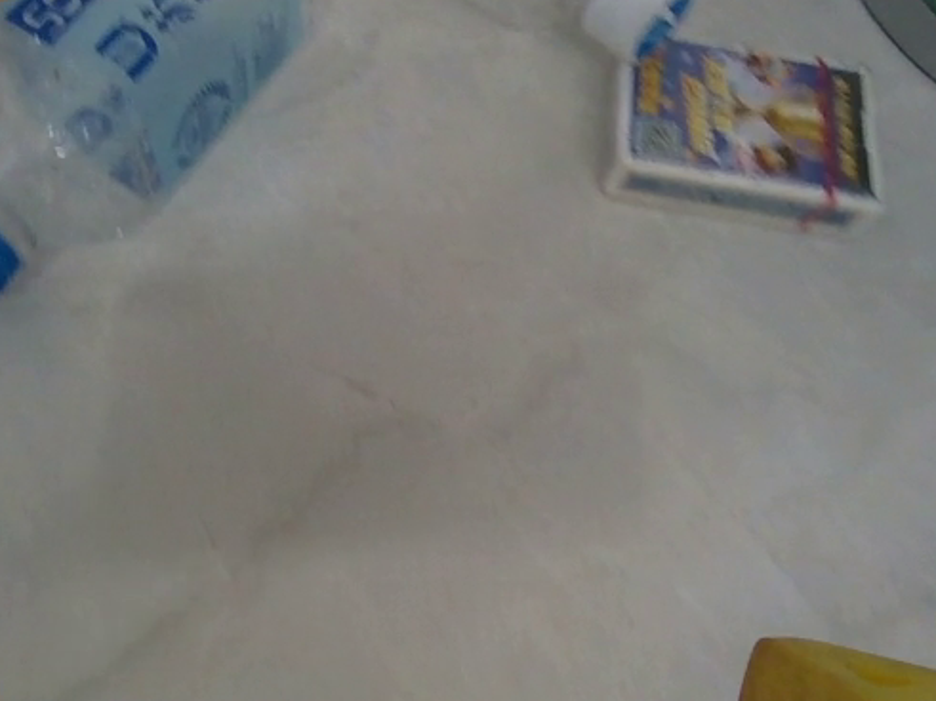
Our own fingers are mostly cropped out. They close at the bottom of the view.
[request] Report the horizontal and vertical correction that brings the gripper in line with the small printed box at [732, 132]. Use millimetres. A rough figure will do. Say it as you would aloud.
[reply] right one hundred twenty-three millimetres; up forty-four millimetres
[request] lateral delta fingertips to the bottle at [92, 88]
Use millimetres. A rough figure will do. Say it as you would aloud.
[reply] left sixty-nine millimetres
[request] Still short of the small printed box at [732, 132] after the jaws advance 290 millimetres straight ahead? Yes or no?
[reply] no
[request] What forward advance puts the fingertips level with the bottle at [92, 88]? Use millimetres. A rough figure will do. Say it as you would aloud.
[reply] one hundred forty-one millimetres
